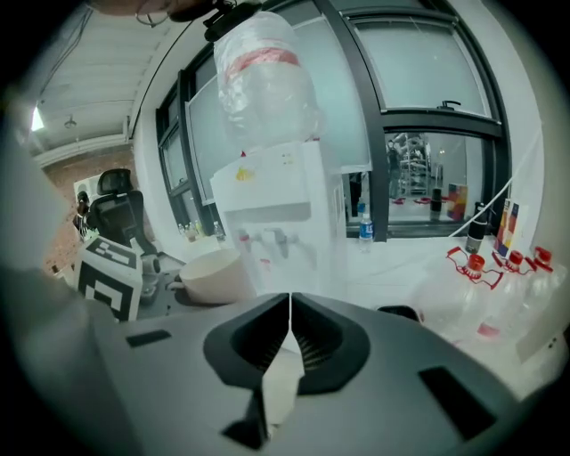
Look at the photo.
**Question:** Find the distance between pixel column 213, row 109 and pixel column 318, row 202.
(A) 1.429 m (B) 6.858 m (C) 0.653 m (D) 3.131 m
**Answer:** A

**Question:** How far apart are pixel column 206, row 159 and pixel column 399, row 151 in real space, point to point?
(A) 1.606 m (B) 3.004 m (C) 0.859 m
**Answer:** A

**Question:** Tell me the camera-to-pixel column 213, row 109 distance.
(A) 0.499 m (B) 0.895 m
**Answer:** B

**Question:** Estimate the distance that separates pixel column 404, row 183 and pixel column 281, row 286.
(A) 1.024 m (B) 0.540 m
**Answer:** A

